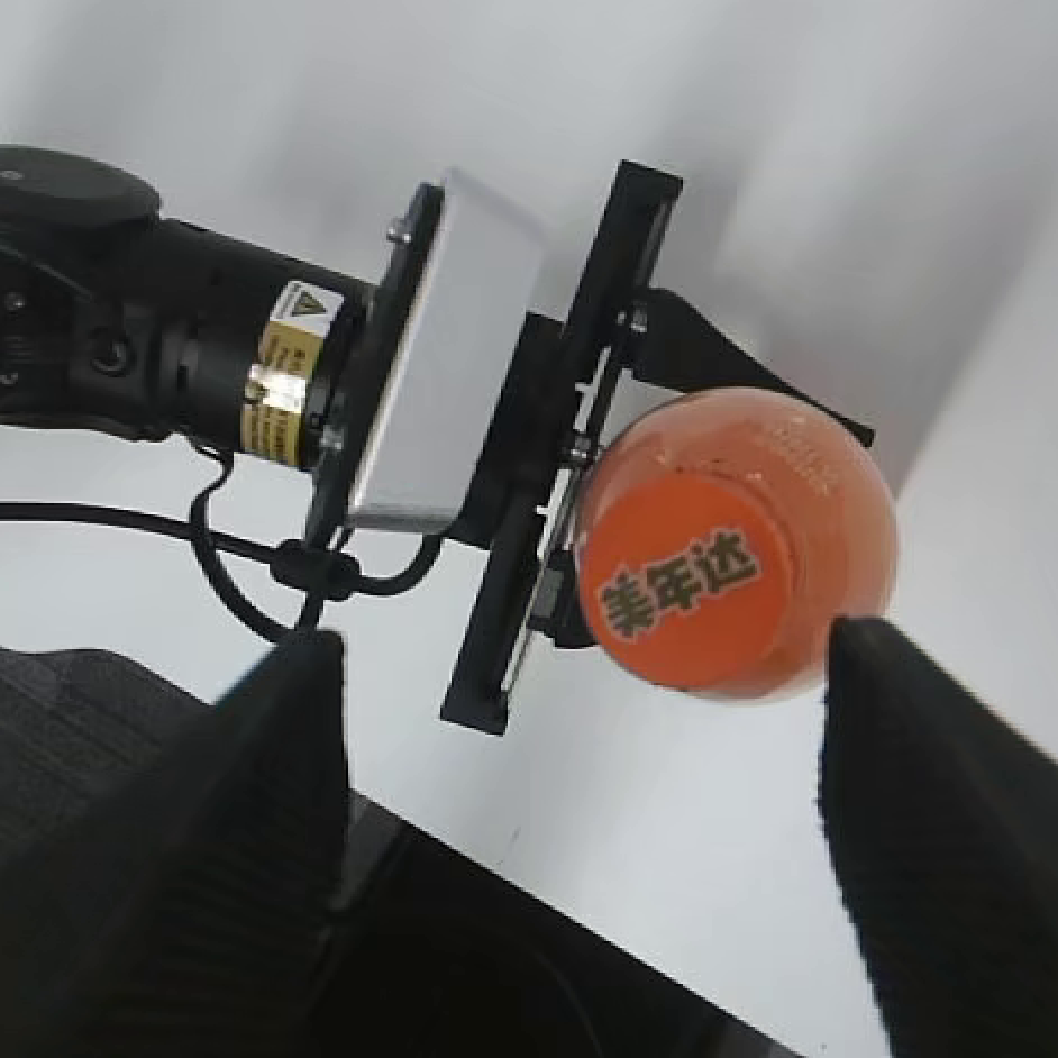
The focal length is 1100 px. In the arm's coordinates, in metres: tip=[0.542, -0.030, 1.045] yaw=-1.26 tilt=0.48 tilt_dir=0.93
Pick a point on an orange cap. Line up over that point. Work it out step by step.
Orange cap: at (686, 564)
Where the gripper would land: (653, 649)
Offset right in the picture ≈ 0.005 m
Offset up in the picture ≈ 0.012 m
Picture right, in the arm's axes = (cos(yaw), sin(yaw)) = (cos(-1.26), sin(-1.26)) = (0.306, -0.952)
Picture up, in the arm's axes = (-sin(yaw), cos(yaw)) = (0.952, 0.306)
Move = offset right × picture right + offset up × picture up = 0.005 × (0.306, -0.952) + 0.012 × (0.952, 0.306) = (0.013, -0.001) m
New position = tip + move = (0.542, -0.030) + (0.013, -0.001) = (0.555, -0.031) m
Distance to move = √(0.013² + (-0.001)²) = 0.013 m
Already lined up (within 0.02 m)? 0.013 < 0.02, so yes
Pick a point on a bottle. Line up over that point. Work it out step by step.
Bottle: at (735, 529)
Where the gripper would land: (653, 649)
Offset right in the picture ≈ 0.011 m
Offset up in the picture ≈ 0.017 m
Picture right, in the arm's axes = (cos(yaw), sin(yaw)) = (cos(-1.26), sin(-1.26)) = (0.306, -0.952)
Picture up, in the arm's axes = (-sin(yaw), cos(yaw)) = (0.952, 0.306)
Move = offset right × picture right + offset up × picture up = 0.011 × (0.306, -0.952) + 0.017 × (0.952, 0.306) = (0.020, -0.005) m
New position = tip + move = (0.542, -0.030) + (0.020, -0.005) = (0.562, -0.035) m
Distance to move = √(0.020² + (-0.005)²) = 0.021 m
Already lined up (within 0.02 m)? 0.021 ≥ 0.02, so no
